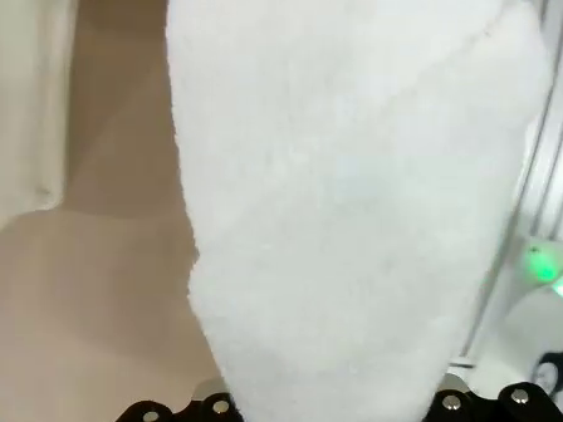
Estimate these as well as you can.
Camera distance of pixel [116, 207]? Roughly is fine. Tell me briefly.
Depth: 13 in.

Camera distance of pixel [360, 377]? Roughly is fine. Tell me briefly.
Depth: 3 in.

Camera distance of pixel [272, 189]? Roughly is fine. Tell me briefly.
Depth: 3 in.

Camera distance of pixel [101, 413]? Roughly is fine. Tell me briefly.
Depth: 16 in.

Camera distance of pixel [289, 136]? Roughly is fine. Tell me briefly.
Depth: 3 in.

